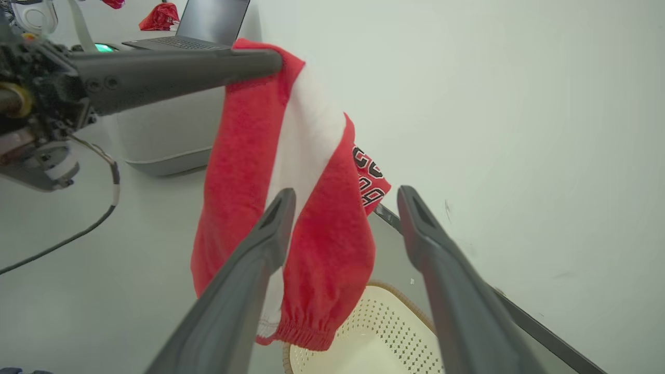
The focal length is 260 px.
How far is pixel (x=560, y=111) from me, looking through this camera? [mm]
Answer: 338 mm
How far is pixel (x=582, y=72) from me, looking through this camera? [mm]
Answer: 311 mm
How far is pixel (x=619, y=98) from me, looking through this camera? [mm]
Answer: 291 mm
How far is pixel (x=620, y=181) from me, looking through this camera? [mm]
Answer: 316 mm
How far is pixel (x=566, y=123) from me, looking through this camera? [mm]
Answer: 338 mm
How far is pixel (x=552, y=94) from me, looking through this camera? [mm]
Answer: 340 mm
